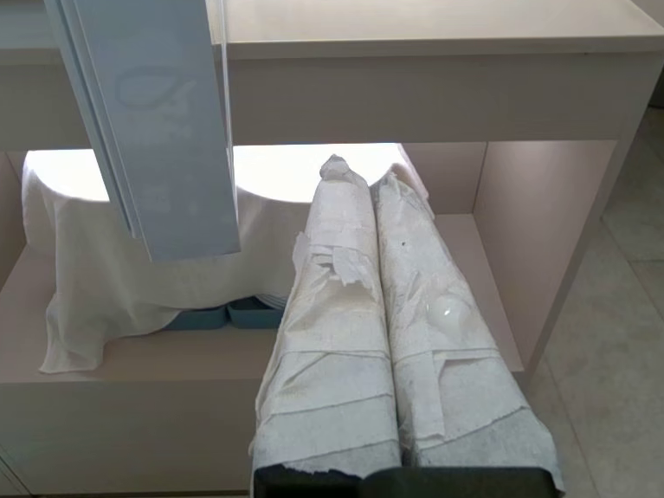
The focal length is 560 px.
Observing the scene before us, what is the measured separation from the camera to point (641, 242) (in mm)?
1574

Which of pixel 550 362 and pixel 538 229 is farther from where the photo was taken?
pixel 550 362

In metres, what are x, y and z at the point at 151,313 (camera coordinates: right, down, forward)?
(-0.264, 0.093, 0.823)

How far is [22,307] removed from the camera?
0.901 meters

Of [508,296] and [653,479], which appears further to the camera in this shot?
[653,479]

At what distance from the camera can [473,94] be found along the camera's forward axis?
509 millimetres

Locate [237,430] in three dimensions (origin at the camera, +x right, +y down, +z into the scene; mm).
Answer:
(-153, 293, 916)

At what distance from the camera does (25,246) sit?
1.001m

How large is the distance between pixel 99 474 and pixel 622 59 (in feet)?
3.360

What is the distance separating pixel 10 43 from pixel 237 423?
2.094 feet

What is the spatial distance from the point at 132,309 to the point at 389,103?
50.7 cm

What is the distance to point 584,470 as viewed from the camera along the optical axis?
113.7cm

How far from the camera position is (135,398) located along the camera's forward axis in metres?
0.843

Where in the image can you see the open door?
(148, 93)

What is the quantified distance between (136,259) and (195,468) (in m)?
0.452

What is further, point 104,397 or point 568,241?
point 104,397

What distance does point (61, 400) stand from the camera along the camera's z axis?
33.07 inches

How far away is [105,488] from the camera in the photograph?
1.050 meters
